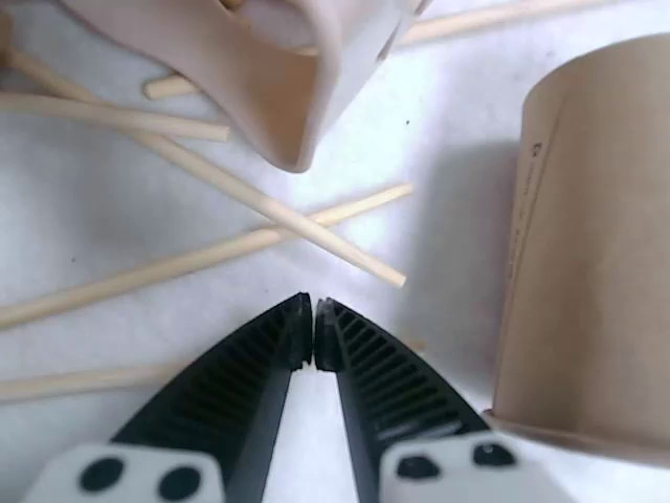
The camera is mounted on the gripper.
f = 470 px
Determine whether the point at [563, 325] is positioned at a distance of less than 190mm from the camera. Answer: Yes.
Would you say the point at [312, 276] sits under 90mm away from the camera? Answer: No.
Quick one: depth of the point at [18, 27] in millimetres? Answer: About 146mm.
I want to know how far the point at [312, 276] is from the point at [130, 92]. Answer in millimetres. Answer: About 80mm.
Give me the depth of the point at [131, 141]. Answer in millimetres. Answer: About 148mm.
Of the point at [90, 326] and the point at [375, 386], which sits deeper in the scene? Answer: The point at [90, 326].
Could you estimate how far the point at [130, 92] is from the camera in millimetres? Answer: About 149mm.
